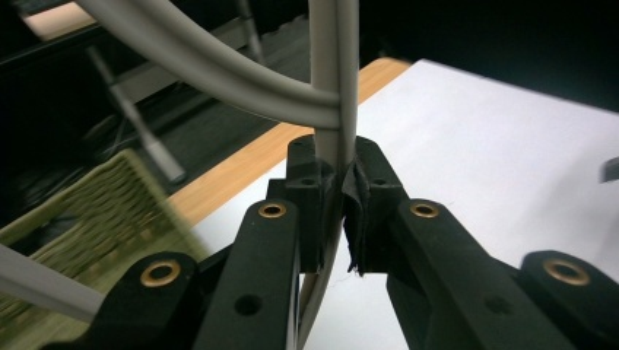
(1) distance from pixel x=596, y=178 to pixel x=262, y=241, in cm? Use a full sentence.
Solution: Going straight from pixel x=596, y=178 to pixel x=262, y=241 covers 49.7 centimetres.
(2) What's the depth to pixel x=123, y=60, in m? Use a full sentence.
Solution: The distance between the lens and pixel x=123, y=60 is 1.378 metres.
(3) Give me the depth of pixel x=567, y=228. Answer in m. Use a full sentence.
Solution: Pixel x=567, y=228 sits 0.354 metres from the camera.
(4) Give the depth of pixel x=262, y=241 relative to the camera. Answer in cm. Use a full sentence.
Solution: Pixel x=262, y=241 sits 6.6 centimetres from the camera.
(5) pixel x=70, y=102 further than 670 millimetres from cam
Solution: yes
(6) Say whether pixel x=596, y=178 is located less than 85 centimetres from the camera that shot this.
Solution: yes
